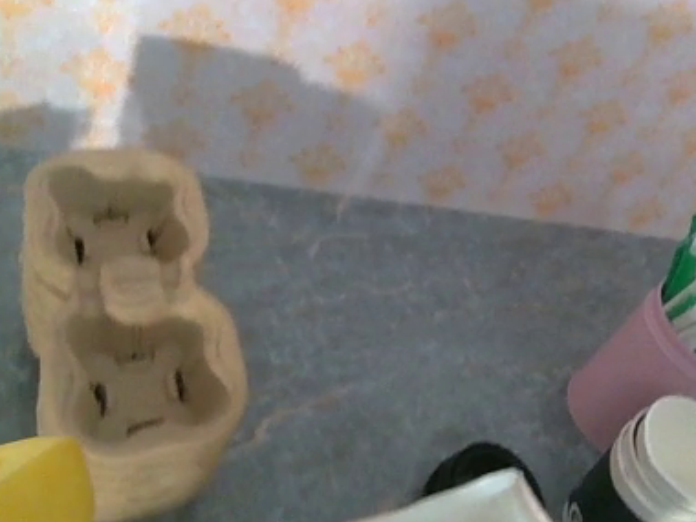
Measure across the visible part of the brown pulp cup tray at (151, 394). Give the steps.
Actual span ≈ 10.8 cm
Edges: (37, 417), (246, 397)
Span in pixels = sqrt((246 - 37)^2 + (417 - 397)^2) = 210 px
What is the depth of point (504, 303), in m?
0.761
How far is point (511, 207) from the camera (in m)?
0.862
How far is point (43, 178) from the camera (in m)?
0.450
